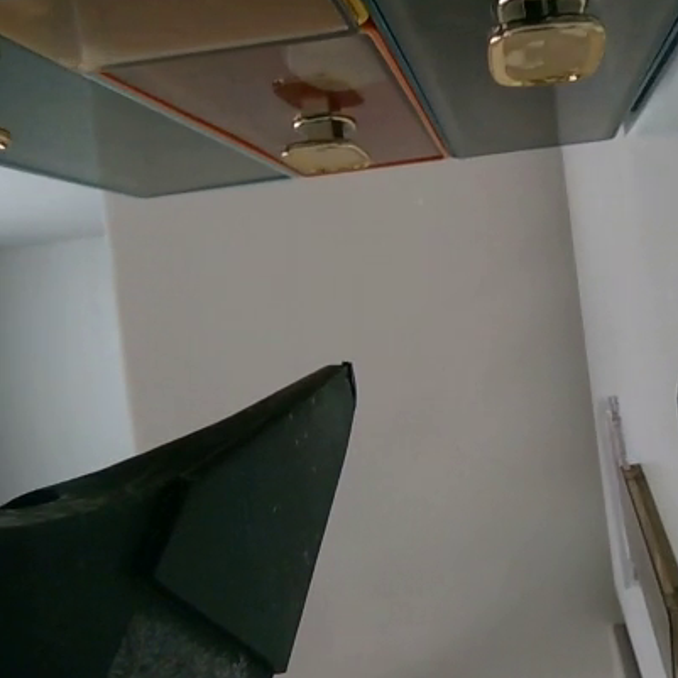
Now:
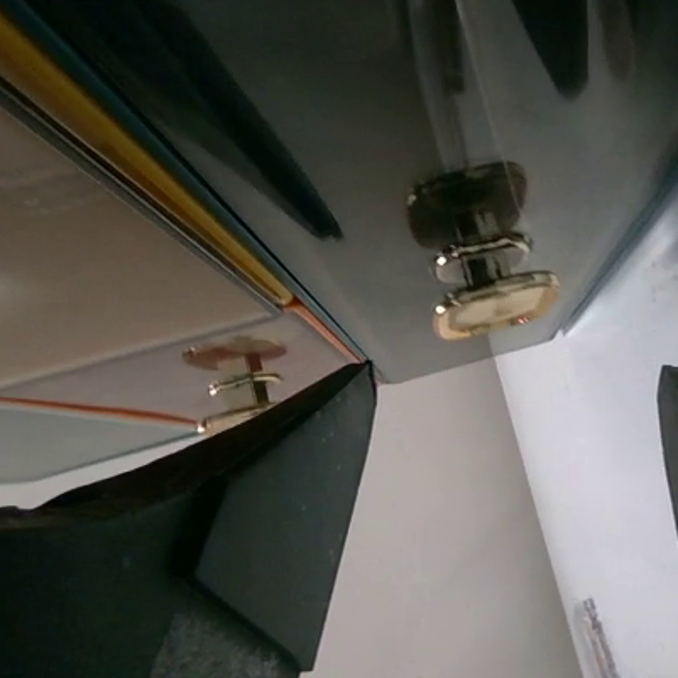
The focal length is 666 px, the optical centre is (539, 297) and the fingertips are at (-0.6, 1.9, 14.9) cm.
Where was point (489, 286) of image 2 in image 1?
[540, 22]
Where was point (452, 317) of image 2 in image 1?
[505, 52]
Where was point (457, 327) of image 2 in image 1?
[513, 73]
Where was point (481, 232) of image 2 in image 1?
out of view
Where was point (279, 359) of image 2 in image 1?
[357, 107]
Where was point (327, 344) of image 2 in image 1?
[396, 86]
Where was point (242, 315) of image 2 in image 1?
[323, 26]
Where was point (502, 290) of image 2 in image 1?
[551, 26]
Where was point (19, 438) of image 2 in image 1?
[136, 137]
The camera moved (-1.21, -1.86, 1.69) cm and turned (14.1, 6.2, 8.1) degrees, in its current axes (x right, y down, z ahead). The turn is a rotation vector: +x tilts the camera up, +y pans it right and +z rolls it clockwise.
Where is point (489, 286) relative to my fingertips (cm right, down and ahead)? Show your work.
Match in image 1: (540, 22)
Lens distortion: small
With the camera's turn undone = (540, 22) rotated by (-14.1, -6.2, -8.1) degrees = (444, 205)
Shift in y = 205 - 286 = -81 px
Pixels from centre = 205 - 297 = -92 px
Depth = (focal length * move down - pixels from centre * move ahead) / shift = (666 * (-1.86) - (-92) * 1.69) / (-81) = (-1238.76 - (-155.48)) / (-81) = -1083.28 / (-81) = 13.4 cm
Right of the camera = (x - centre x) * depth / focal length = (489 - 539) * 13.4 / 666 = -1.0 cm
Down from the camera = (y - centre y) * depth / focal length = (286 - 297) * 13.4 / 666 = -0.2 cm
From the fingertips = (right, down, depth) - fingertips = (-1.0, -0.2, 13.4) - (-0.6, 1.9, 14.9) = (-0.4, -2.1, -1.5) cm
Between the fingers? no
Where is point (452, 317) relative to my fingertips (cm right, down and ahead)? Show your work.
Match in image 1: (505, 52)
Lens distortion: small
With the camera's turn undone = (505, 52) rotated by (-14.1, -6.2, -8.1) degrees = (414, 235)
Shift in y = 235 - 317 = -82 px
Pixels from centre = 235 - 297 = -62 px
Depth = (focal length * move down - pixels from centre * move ahead) / shift = (666 * (-1.86) - (-62) * 1.69) / (-82) = (-1238.76 - (-104.78)) / (-82) = -1133.98 / (-82) = 13.8 cm
Right of the camera = (x - centre x) * depth / focal length = (452 - 539) * 13.8 / 666 = -1.8 cm
Down from the camera = (y - centre y) * depth / focal length = (317 - 297) * 13.8 / 666 = 0.4 cm
From the fingertips = (right, down, depth) - fingertips = (-1.8, 0.4, 13.8) - (-0.6, 1.9, 14.9) = (-1.2, -1.5, -1.1) cm
Between the fingers? maybe
